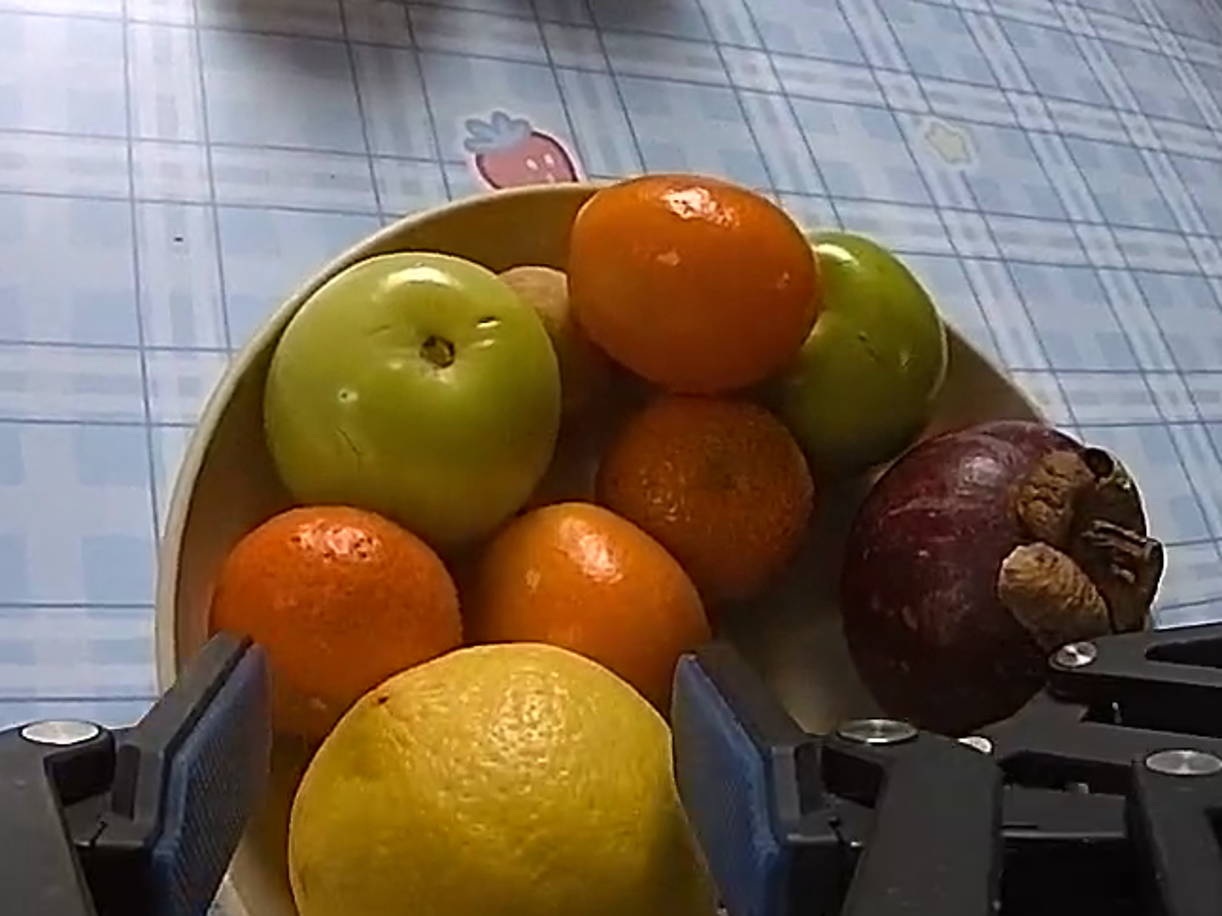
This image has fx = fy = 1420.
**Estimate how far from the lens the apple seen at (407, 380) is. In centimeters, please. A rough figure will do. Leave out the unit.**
21

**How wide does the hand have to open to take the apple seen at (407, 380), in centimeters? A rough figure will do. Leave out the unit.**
5

